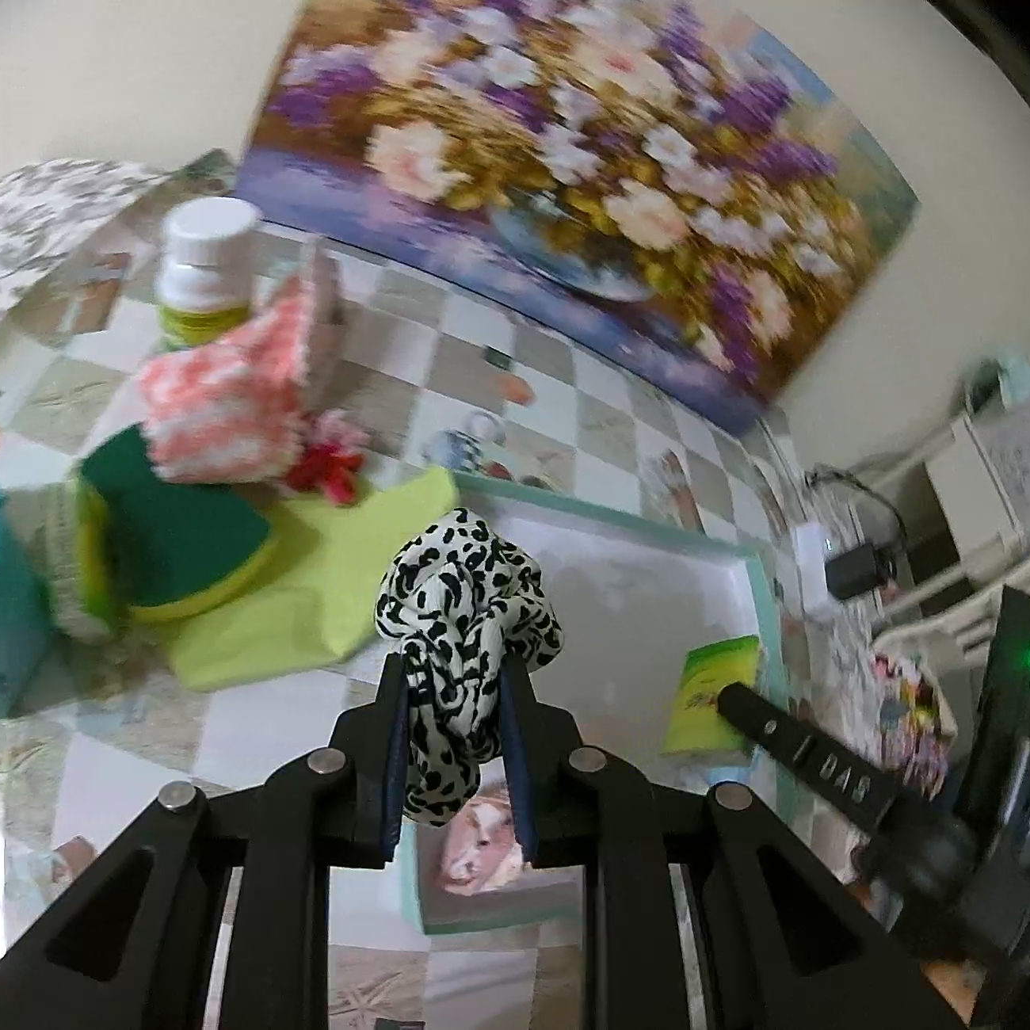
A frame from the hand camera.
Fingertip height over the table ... 10.7 centimeters
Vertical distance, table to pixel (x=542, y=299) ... 2.0 centimeters
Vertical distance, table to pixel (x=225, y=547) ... 2.9 centimeters
